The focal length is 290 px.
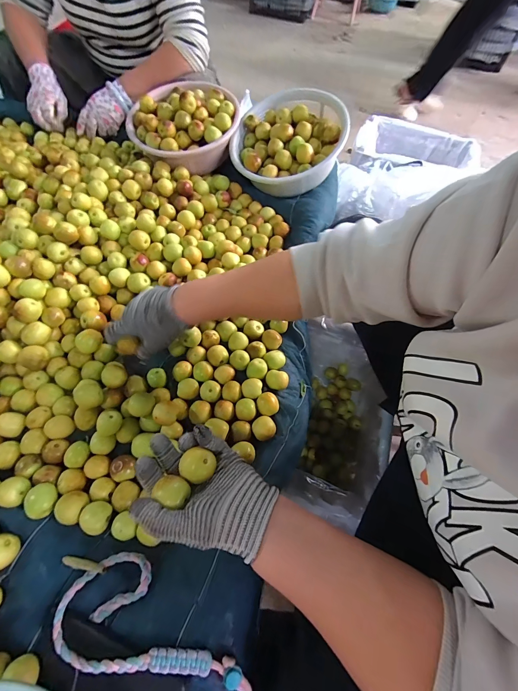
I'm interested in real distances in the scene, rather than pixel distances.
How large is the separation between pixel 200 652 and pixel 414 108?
2204 millimetres

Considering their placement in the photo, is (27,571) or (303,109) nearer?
(27,571)

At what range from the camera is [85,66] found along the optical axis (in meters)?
0.922

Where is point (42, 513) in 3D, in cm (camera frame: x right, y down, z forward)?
(-25.7, 19.9, 34.8)

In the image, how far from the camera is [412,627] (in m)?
0.224

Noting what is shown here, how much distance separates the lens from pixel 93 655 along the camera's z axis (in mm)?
273

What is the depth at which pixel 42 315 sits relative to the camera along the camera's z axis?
0.467 metres

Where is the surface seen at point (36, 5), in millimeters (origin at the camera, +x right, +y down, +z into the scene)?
(-593, -904, 780)

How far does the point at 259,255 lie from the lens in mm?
589

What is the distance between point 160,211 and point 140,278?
19.4cm

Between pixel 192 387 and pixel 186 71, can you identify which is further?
pixel 186 71

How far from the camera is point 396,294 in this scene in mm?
283

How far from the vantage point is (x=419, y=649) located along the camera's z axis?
21.9cm

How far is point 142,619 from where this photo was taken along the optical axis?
11.31 inches

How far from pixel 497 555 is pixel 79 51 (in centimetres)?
147.1

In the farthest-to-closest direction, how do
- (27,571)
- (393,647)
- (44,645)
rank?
(27,571) > (44,645) > (393,647)

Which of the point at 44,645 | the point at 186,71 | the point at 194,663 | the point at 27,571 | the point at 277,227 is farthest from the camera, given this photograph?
the point at 186,71

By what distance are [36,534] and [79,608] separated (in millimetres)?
98

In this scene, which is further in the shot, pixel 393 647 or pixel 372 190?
pixel 372 190

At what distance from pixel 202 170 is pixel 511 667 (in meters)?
0.816

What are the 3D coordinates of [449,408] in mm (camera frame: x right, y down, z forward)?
(150, 50, 231)

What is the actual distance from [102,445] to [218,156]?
24.33 inches

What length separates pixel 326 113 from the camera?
645 mm
